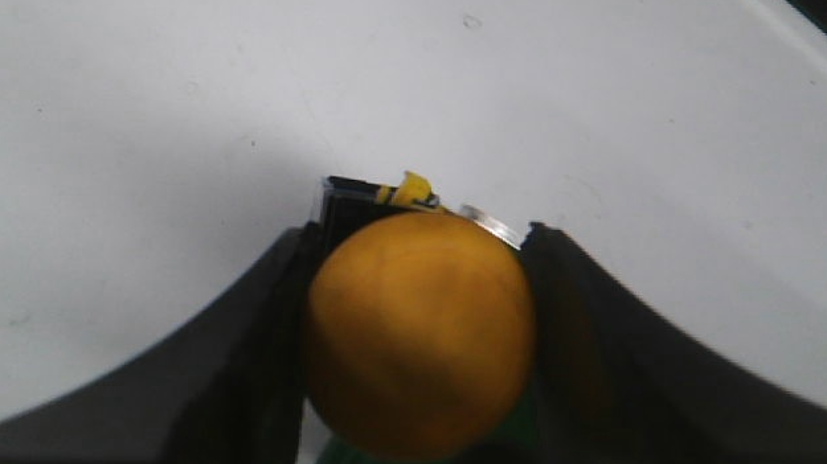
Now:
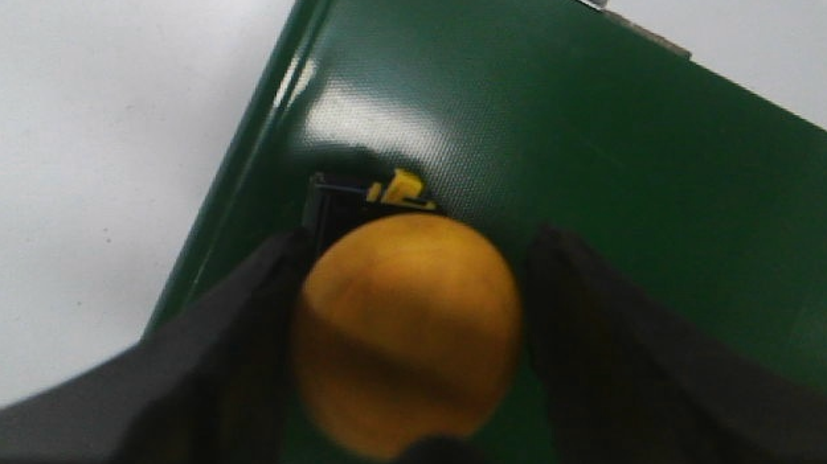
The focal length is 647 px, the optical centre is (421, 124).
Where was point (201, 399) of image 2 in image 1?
on the gripper
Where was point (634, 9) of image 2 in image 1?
[653, 288]
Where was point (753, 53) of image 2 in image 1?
[744, 332]
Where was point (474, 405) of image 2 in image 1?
on the gripper
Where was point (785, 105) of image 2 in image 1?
[767, 378]
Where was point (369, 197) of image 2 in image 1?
on the gripper
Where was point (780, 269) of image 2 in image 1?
out of view
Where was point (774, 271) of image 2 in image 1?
out of view
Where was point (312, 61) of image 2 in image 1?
hidden
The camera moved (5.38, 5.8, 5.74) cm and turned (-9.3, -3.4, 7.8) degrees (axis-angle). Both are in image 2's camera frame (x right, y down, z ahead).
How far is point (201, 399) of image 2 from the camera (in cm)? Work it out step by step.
In image 1: it moves with the camera, so can't triangulate
Estimated depth ≈ 7.2 cm
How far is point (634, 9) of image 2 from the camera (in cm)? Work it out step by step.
In image 1: (653, 288)
Lens distortion: small
Corrected for the turn = (653, 288) rotated by (9.3, 3.4, -7.8) degrees = (704, 147)
Parallax in y = 147 - 9 = 138 px
Pixels from centre = 147 - 124 = 23 px
Depth = (focal length * move down - pixels from centre * move ahead) / parallax = (647 * 5.8 - 23 * 5.74) / 138 = (3752.6 - 132.02) / 138 = 3620.58 / 138 = 26.2 cm
